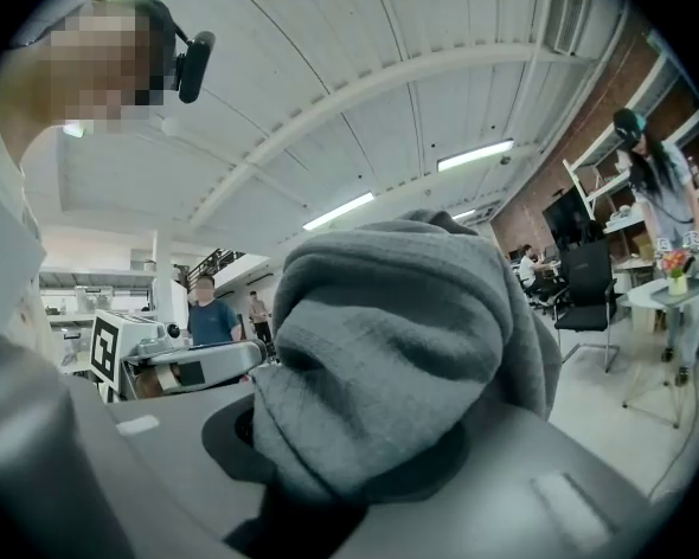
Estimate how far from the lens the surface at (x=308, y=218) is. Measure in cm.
347.6 centimeters
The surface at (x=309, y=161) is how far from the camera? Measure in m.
2.049 meters
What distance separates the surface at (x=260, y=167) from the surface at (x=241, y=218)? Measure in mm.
1399 millimeters
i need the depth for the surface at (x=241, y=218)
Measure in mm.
2720 millimeters
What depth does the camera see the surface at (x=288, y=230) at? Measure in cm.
371.8 centimeters
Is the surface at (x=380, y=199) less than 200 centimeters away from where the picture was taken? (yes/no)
No
